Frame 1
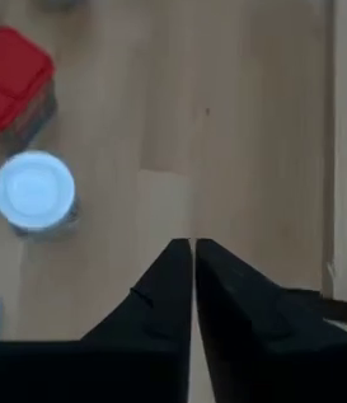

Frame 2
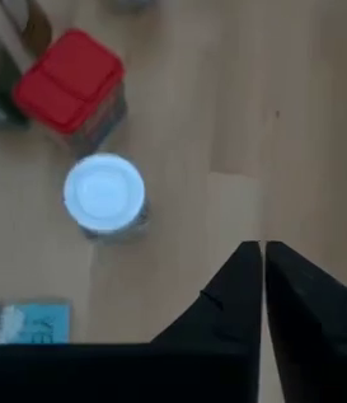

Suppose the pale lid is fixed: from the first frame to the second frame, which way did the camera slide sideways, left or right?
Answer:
left
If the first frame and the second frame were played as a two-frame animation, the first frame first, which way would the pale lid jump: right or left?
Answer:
right
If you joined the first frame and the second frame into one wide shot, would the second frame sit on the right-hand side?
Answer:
no
